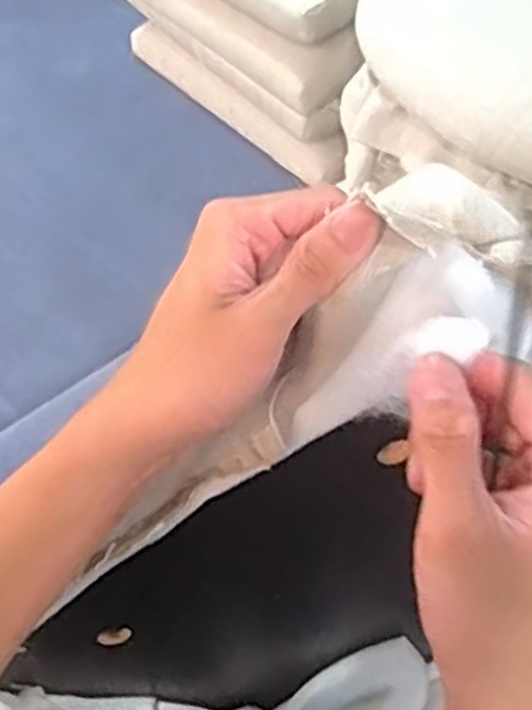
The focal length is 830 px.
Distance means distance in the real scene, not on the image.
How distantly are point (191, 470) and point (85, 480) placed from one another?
0.086 metres

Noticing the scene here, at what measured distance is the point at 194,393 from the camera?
1.020 feet

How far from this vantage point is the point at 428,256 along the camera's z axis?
0.322 m

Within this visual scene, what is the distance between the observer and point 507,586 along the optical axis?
0.910 ft

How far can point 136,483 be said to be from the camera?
0.330 m

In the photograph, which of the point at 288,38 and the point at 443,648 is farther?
the point at 288,38

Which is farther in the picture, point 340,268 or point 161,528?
point 161,528

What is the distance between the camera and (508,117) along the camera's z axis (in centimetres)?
64.6

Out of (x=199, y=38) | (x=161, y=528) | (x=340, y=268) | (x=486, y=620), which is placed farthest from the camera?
(x=199, y=38)

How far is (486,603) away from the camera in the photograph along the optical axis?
280 millimetres

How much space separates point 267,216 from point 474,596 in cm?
15.6

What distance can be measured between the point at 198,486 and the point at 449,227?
18.1 centimetres

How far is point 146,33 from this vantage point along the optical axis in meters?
1.266

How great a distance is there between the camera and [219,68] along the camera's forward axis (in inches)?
43.73

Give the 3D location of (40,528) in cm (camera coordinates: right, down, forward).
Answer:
(-8.9, 6.9, 33.5)

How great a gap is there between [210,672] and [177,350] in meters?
0.401

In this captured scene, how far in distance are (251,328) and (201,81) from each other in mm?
958

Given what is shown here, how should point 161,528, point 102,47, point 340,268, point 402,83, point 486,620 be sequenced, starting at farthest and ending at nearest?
1. point 102,47
2. point 402,83
3. point 161,528
4. point 340,268
5. point 486,620

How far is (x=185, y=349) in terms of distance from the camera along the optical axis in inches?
12.21

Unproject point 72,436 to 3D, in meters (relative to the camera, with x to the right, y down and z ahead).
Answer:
(-0.075, 0.032, 0.326)

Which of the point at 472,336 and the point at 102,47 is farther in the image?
the point at 102,47

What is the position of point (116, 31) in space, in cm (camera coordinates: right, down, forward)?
(-24.0, -52.1, 132.3)

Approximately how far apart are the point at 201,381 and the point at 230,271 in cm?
4.3
